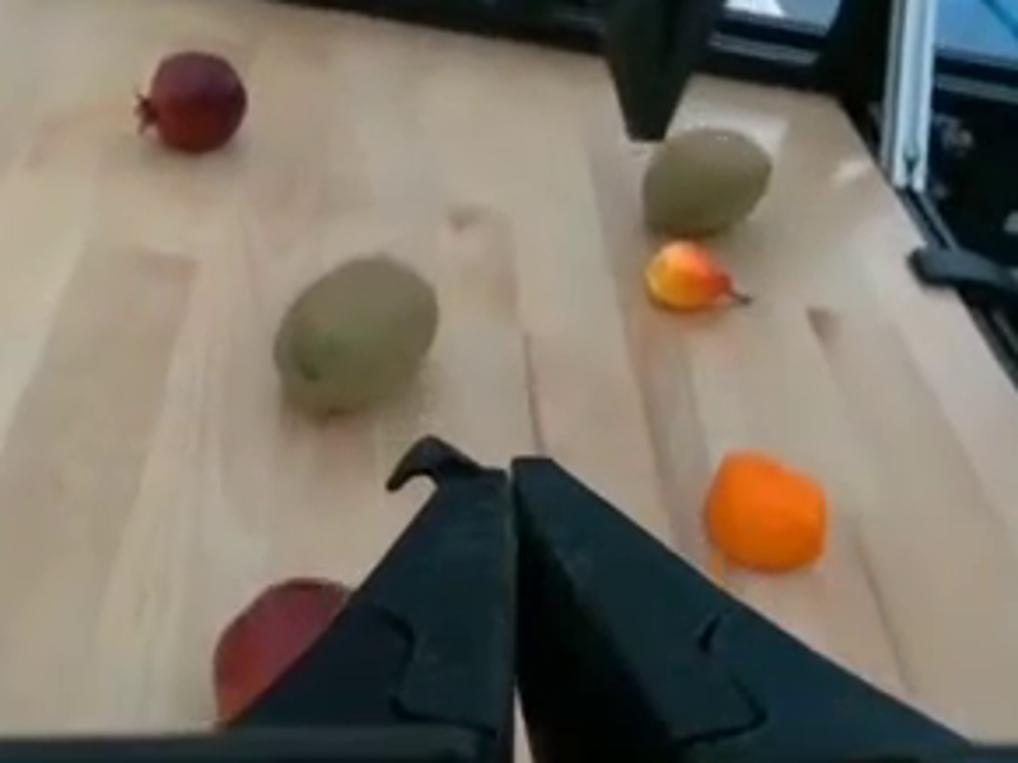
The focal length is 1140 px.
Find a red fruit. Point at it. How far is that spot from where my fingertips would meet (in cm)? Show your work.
Where the fingertips would meet: pixel (498, 497), depth ≈ 11.0 cm
Red fruit: pixel (194, 99), depth ≈ 53.6 cm
Forward = object depth - fingertip depth = 53.6 - 11.0 = 42.6 cm
Right of the fingertips ≈ -10.4 cm
Down from the fingertips ≈ -11.3 cm
Distance = sqrt(forward^2 + right^2 + down^2) = sqrt(42.6^2 + (-10.4)^2 + (-11.3)^2) = 45.3 cm
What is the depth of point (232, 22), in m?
0.674
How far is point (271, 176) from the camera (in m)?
0.547
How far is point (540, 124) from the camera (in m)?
0.638
